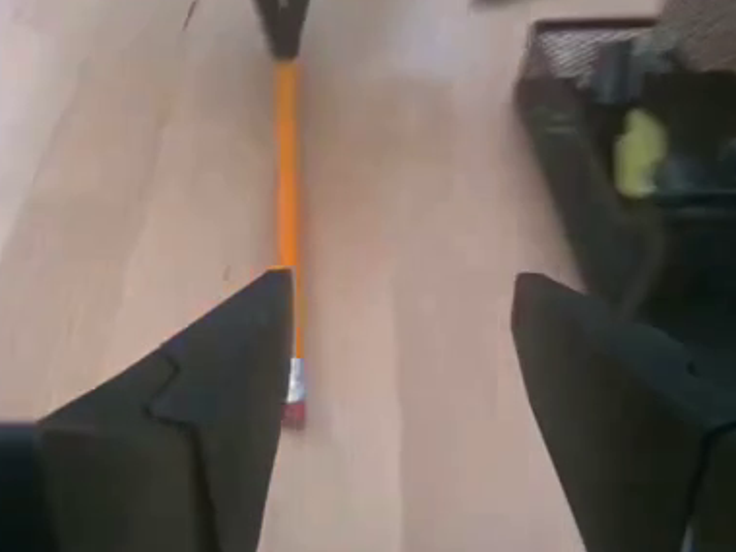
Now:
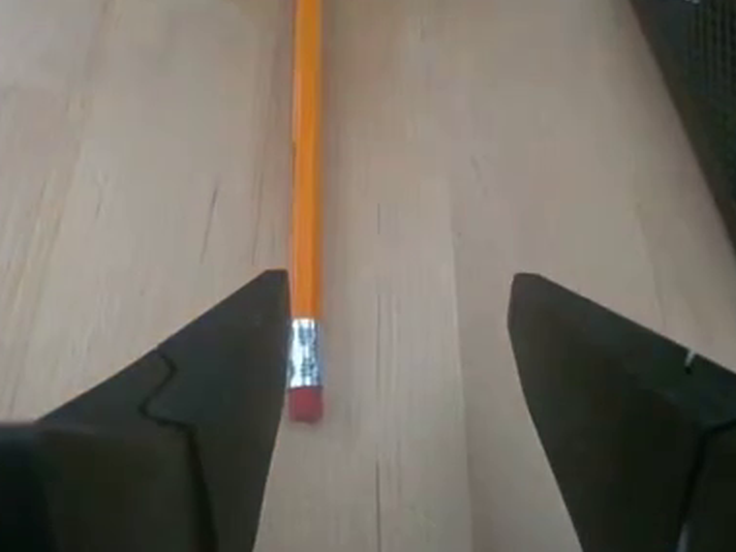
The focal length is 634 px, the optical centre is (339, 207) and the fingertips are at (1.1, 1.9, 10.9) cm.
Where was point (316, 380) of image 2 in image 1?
[301, 398]
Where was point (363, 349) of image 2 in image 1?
[333, 382]
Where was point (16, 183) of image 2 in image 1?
[92, 266]
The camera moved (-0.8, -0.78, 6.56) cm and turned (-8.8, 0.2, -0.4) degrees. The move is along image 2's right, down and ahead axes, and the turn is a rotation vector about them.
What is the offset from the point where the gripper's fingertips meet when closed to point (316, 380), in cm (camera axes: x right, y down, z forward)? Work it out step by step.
Same point in image 1: (301, 398)
Lens distortion: small
With the camera's turn undone = (301, 398) rotated by (8.8, -0.2, 0.4) degrees = (299, 295)
Parallax in y = 295 - 380 = -85 px
Pixels from centre = 295 - 207 = 88 px
Depth = (focal length × move down - pixels from centre × move ahead) / parallax = (634 × (-0.78) - 88 × 6.56) / (-85) = (-494.52 - 577.28) / (-85) = -1071.8 / (-85) = 12.6 cm
Right of the camera = (x - centre x) × depth / focal length = (316 - 339) × 12.6 / 634 = -0.5 cm
Down from the camera = (y - centre y) × depth / focal length = (380 - 207) × 12.6 / 634 = 3.4 cm
Offset = (right, down, depth) - fingertips = (-0.5, 3.4, 12.6) - (1.1, 1.9, 10.9) = (-1.6, 1.5, 1.7) cm
Between the fingers? no
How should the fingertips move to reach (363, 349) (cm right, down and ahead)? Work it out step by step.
Same point in image 1: (333, 382)
Lens distortion: small
With the camera's turn undone = (333, 382) rotated by (8.8, -0.2, 0.4) degrees = (330, 281)
Parallax in y = 281 - 349 = -68 px
Pixels from centre = 281 - 207 = 74 px
Depth = (focal length × move down - pixels from centre × move ahead) / parallax = (634 × (-0.78) - 74 × 6.56) / (-68) = (-494.52 - 485.44) / (-68) = -979.96 / (-68) = 14.4 cm
Right of the camera = (x - centre x) × depth / focal length = (363 - 339) × 14.4 / 634 = 0.5 cm
Down from the camera = (y - centre y) × depth / focal length = (349 - 207) × 14.4 / 634 = 3.2 cm
Offset = (right, down, depth) - fingertips = (0.5, 3.2, 14.4) - (1.1, 1.9, 10.9) = (-0.6, 1.3, 3.5) cm
Between the fingers? no
